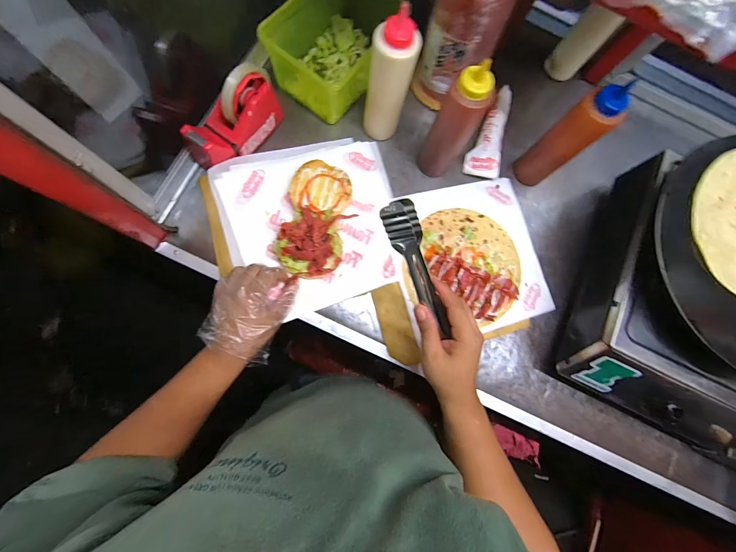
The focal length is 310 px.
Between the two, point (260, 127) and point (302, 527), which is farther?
point (260, 127)

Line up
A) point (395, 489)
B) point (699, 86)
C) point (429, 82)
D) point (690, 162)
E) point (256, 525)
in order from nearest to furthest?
point (256, 525), point (395, 489), point (690, 162), point (429, 82), point (699, 86)

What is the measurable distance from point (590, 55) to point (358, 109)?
1.417ft

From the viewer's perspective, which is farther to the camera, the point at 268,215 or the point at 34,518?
the point at 268,215

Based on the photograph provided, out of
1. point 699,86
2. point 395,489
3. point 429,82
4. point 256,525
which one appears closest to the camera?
point 256,525

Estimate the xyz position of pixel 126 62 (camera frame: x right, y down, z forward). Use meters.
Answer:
(-0.425, -0.376, 0.549)

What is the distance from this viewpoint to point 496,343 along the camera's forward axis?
1.712 feet

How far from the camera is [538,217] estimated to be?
1.873ft

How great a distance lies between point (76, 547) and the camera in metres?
0.20

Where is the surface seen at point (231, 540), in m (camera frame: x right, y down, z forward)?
(-0.081, 0.155, 0.183)

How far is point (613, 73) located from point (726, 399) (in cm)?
58.9

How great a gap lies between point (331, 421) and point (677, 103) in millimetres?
869

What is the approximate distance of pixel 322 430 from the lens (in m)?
0.30

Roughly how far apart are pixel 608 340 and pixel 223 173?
616 mm

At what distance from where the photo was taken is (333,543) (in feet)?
0.64

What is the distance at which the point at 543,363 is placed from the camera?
525 mm

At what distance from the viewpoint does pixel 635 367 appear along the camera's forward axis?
42.7cm

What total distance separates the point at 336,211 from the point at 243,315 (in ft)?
0.70

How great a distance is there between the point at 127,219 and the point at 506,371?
23.86 inches

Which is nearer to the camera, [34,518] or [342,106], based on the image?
[34,518]

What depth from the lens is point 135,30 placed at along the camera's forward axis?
0.55 metres

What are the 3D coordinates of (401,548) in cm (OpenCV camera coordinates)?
(2.2, 18.4, 21.1)

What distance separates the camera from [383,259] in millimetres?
514
